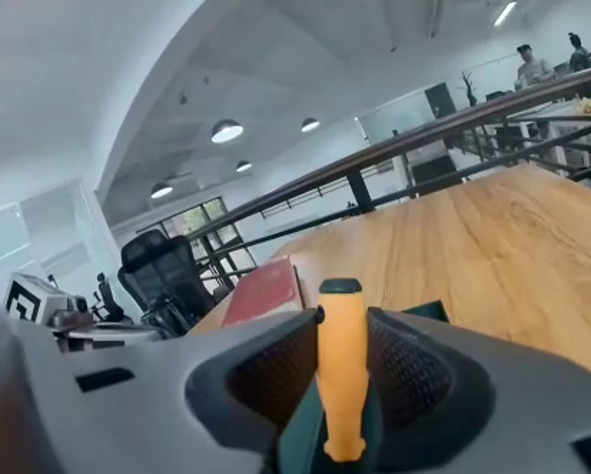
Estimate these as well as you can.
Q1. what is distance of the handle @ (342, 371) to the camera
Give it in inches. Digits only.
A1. 4.2

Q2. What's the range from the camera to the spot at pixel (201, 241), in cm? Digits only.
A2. 164.4

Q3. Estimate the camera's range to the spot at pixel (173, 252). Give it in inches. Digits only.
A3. 52.7

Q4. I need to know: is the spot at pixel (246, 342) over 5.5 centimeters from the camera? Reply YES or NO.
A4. YES.

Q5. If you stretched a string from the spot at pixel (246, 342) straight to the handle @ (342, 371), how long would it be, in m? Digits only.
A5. 0.061

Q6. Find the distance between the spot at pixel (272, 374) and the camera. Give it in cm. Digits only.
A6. 7.9

